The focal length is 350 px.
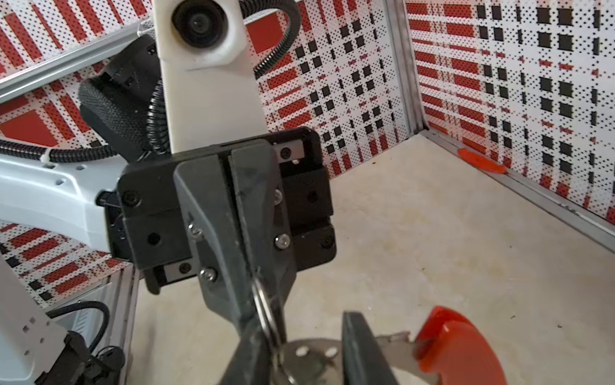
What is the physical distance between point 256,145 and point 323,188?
46 mm

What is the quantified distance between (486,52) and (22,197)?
66.6 centimetres

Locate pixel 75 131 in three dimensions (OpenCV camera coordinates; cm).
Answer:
(-44.3, -11.1, 65.1)

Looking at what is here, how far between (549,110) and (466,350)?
1.841 ft

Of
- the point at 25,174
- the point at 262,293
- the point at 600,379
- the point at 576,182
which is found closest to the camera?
the point at 262,293

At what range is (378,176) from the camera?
2.505 ft

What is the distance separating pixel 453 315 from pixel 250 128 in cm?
12.1

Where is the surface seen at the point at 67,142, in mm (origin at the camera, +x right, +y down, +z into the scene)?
(-459, -92, 656)

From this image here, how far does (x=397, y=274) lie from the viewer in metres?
0.569

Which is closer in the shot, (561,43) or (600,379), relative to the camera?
(600,379)

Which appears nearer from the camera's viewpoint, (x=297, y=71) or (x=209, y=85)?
(x=209, y=85)

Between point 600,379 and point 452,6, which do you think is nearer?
point 600,379

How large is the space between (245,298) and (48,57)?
69.0 centimetres

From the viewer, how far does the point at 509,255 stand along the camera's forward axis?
1.731ft

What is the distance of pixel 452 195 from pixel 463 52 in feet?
0.831

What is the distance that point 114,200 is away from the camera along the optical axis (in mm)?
265

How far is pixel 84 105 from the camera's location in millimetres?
224

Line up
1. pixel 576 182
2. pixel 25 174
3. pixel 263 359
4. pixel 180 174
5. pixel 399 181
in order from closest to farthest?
pixel 263 359 < pixel 180 174 < pixel 25 174 < pixel 576 182 < pixel 399 181

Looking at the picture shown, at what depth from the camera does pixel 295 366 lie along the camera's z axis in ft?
0.343

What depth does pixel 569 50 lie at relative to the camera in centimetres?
45.8

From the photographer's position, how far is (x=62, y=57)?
0.569 metres

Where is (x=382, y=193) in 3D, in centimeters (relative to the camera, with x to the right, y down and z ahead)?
(15.4, -0.3, 72.1)

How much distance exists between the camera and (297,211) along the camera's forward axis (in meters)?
0.190
